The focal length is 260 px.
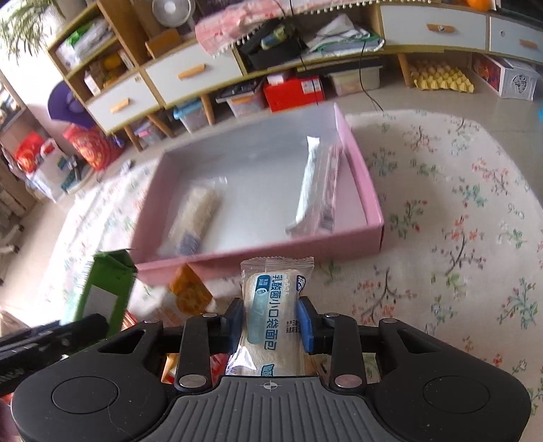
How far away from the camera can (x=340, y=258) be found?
229 millimetres

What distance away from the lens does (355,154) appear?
25.6 cm

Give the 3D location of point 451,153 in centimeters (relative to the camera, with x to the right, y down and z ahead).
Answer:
(22.2, -8.7, 26.7)

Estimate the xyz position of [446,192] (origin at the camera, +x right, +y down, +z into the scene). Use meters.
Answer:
(0.187, -0.034, 0.239)

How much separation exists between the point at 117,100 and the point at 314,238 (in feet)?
3.940

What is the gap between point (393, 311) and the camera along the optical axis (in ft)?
0.629

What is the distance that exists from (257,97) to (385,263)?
0.988 m

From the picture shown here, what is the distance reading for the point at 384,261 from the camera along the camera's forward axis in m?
0.220

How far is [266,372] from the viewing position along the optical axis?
0.354 feet

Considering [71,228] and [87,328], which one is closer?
[87,328]

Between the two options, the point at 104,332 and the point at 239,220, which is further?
the point at 239,220

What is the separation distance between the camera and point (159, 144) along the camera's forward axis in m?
1.227

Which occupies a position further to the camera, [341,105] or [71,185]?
[71,185]

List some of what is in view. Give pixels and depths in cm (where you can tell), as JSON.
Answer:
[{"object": "clear-wrapped bread roll", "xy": [274, 307]}, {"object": "orange cracker packet", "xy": [189, 292], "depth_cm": 21.8}, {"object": "pale bread packet", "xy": [196, 221], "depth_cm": 29.6}, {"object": "long white-wrapped snack", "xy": [317, 186], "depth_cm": 25.6}]

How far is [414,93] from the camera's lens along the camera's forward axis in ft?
2.905

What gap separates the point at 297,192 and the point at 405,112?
218 millimetres

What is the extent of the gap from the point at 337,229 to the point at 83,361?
0.237 metres

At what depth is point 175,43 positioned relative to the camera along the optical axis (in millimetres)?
829
